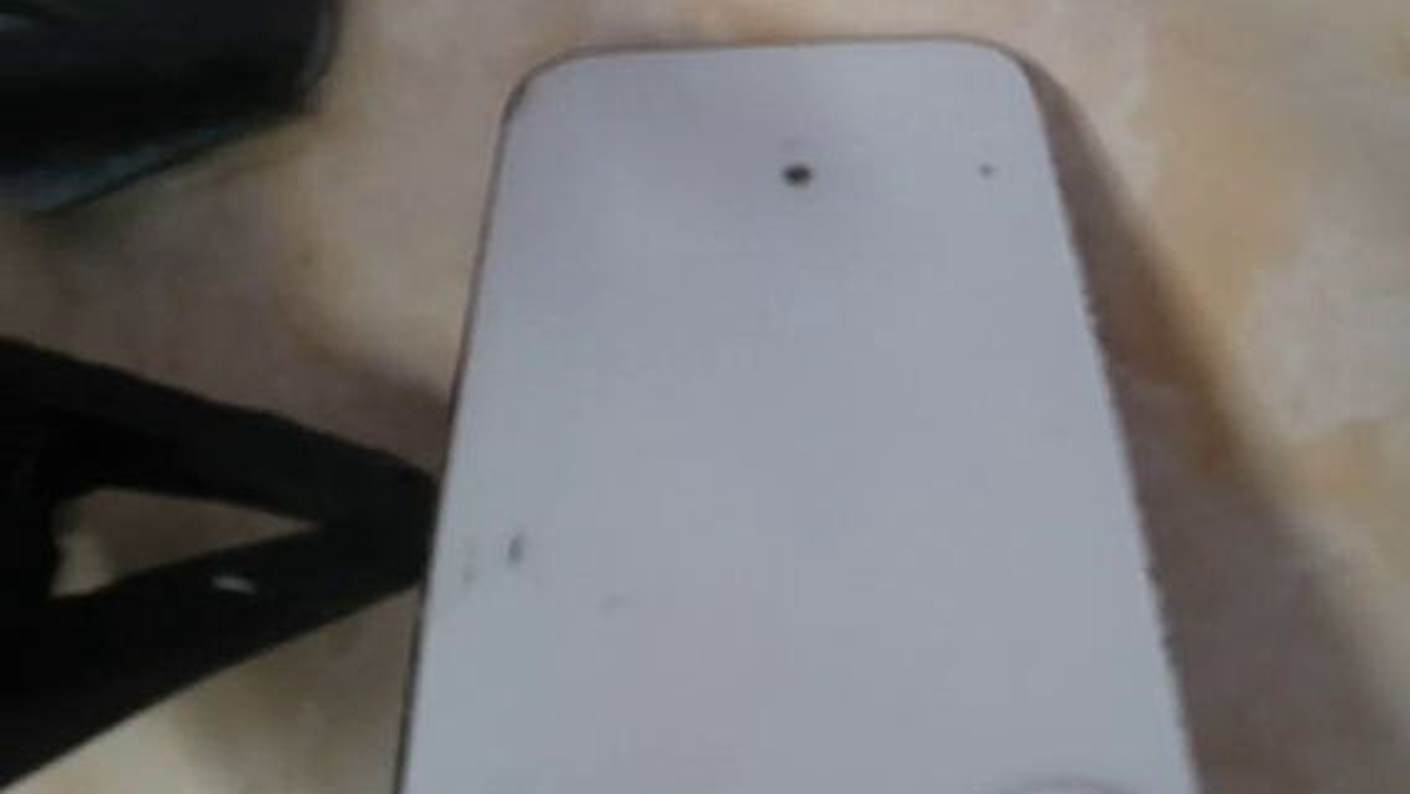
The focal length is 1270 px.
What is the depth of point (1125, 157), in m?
0.17
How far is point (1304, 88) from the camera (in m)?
0.17
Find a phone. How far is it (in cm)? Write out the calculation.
Pixel: (795, 529)
Endpoints: (443, 482), (1130, 482)
Apparent span = 1130 − 443 = 687 px
Physical span ≈ 6.9 cm
Depth = focal length × physical span ÷ apparent span = 1270 × 6.9 ÷ 687 = 12.8 cm
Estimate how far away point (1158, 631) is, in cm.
11.1
